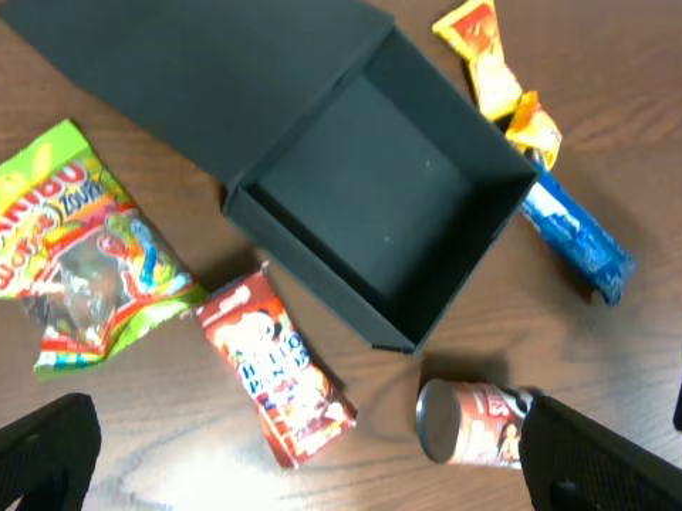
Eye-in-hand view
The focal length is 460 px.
<question>Who's farther from the camera here, the point at (303, 165) or the point at (14, 315)?</question>
<answer>the point at (303, 165)</answer>
<question>Estimate, in the real 3D scene, the distance from the point at (36, 129) to the point at (14, 315). Give it in mm.</question>
<answer>146 millimetres</answer>
<question>What is the depth value of the point at (36, 129), in mm?</question>
<answer>344 millimetres</answer>
<question>what is distance between the point at (358, 327) and the point at (303, 165)
Give it in mm.</question>
<answer>153 millimetres</answer>
